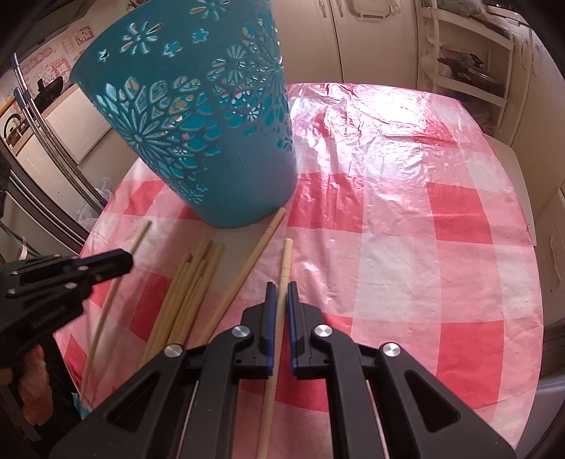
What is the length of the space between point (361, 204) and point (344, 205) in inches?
0.48

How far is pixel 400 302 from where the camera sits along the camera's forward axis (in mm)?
108

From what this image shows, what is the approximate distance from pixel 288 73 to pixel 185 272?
111.1cm

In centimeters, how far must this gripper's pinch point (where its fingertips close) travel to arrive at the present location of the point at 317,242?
4.2

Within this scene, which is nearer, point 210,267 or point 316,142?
point 210,267

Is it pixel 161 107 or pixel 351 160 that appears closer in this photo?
pixel 161 107

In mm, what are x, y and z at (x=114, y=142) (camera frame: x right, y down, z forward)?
(-915, -514, 834)

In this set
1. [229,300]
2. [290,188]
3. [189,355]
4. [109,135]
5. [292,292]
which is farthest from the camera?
[109,135]

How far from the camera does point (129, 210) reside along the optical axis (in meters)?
0.22

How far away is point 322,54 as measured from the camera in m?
0.72

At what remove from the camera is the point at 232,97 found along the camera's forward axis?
8.5 cm

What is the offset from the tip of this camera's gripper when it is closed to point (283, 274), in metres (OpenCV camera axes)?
(-0.001, -0.013, 0.004)

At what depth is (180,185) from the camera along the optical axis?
12.4cm

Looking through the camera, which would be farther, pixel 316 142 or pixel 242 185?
pixel 316 142

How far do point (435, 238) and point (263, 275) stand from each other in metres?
0.12

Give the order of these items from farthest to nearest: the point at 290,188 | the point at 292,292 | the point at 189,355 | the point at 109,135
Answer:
the point at 109,135, the point at 290,188, the point at 292,292, the point at 189,355

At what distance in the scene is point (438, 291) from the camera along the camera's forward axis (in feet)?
0.34

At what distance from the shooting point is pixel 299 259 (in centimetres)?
14.0

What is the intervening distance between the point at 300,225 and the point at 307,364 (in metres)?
0.10

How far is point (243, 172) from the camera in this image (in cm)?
12.2

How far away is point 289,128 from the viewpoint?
0.14 meters

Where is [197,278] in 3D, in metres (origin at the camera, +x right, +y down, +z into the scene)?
(-0.062, 0.030, 0.148)

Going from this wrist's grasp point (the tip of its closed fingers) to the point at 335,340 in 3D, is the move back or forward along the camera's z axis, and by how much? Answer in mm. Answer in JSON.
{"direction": "back", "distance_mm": 56}

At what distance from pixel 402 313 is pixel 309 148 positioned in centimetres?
16.6

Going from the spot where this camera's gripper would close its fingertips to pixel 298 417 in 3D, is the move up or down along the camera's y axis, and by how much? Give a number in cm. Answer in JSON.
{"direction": "down", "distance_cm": 5.9}

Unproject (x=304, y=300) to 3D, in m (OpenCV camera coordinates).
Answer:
(0.013, 0.037, 0.123)

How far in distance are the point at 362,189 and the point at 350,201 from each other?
16 mm
